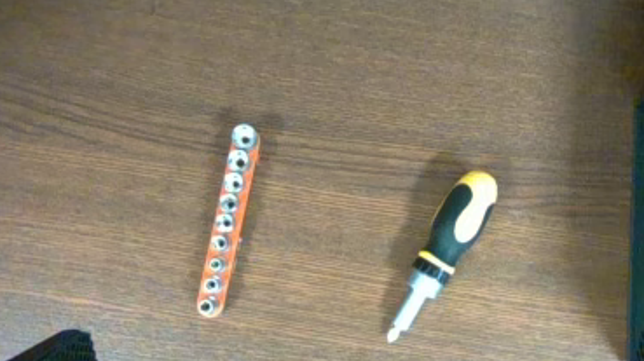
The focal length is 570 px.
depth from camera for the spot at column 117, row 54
The depth is 400 mm.
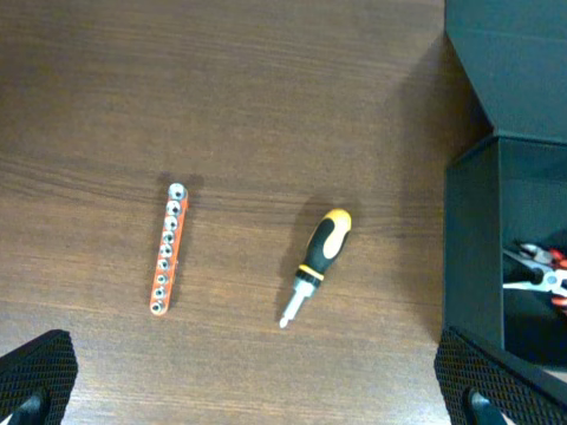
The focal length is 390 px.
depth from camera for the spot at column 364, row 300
The depth is 368 mm.
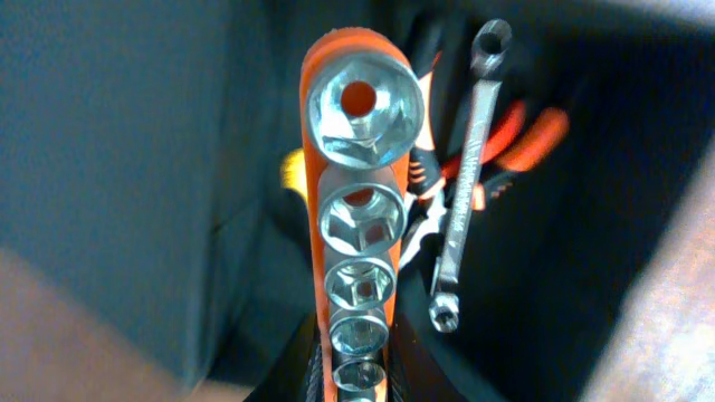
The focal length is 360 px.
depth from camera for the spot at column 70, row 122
The depth is 206 mm.
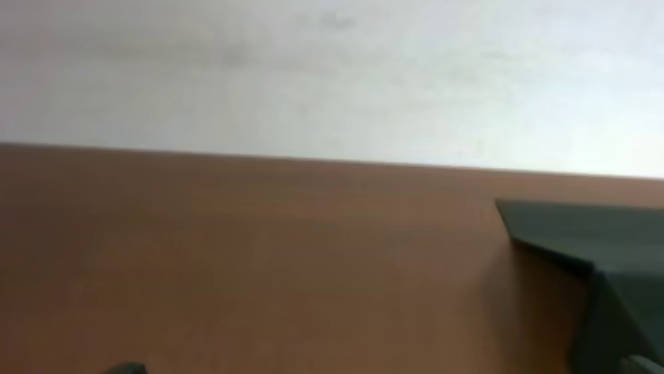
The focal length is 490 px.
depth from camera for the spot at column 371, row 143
The depth is 628 mm.
